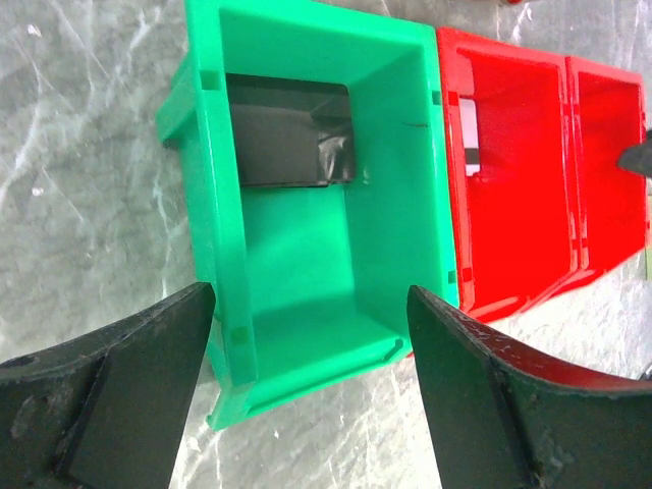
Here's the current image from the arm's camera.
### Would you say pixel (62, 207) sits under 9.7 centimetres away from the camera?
no

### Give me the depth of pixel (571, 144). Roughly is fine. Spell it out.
twenty-six centimetres

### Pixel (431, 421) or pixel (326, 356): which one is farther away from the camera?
pixel (326, 356)

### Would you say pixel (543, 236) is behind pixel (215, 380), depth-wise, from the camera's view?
yes

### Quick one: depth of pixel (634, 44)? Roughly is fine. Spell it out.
forty-eight centimetres

